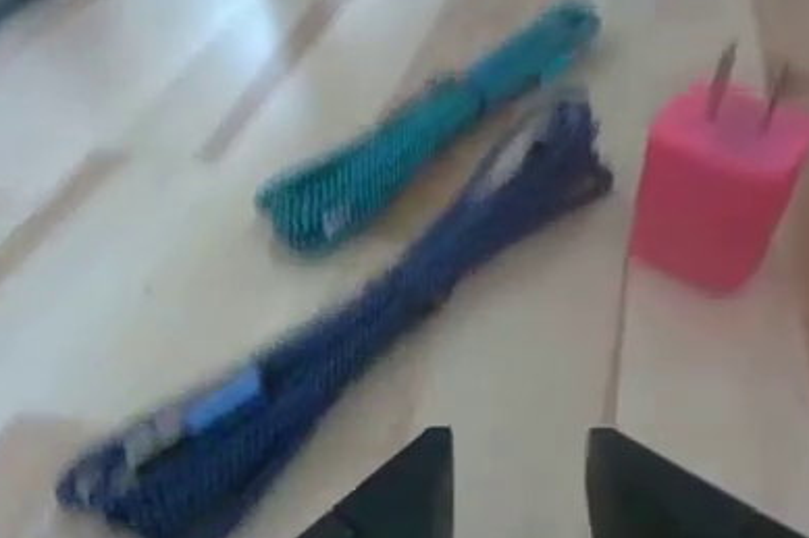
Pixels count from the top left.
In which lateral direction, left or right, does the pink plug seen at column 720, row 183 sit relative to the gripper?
right
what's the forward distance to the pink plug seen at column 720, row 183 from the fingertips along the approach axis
6.5 cm
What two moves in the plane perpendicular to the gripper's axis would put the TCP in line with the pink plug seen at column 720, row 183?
5.1 cm right, 3.4 cm up
